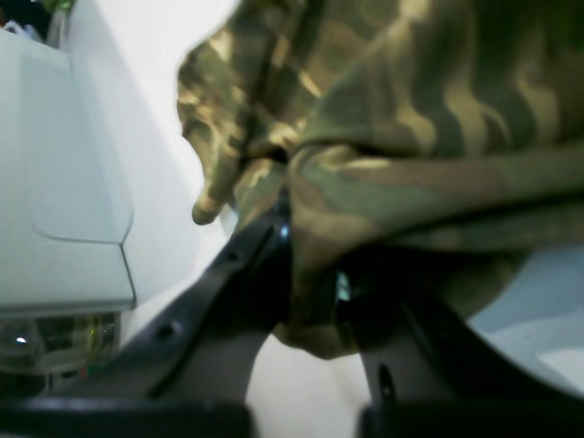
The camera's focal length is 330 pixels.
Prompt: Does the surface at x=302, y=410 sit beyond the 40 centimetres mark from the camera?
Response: No.

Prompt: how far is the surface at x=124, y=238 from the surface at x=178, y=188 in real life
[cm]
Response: ~14.7 centimetres.

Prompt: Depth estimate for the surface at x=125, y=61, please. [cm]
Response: ~51.0 centimetres.

